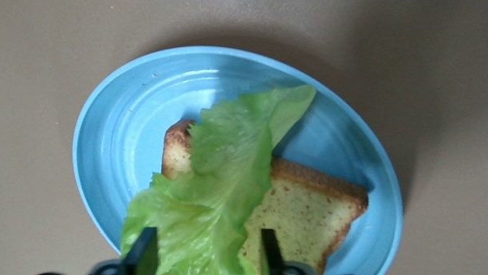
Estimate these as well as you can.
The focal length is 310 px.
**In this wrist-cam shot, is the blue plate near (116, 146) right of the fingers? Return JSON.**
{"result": false}

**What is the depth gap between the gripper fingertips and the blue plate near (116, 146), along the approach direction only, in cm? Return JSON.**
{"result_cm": 5.7}

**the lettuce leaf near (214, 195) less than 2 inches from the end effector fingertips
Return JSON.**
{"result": true}

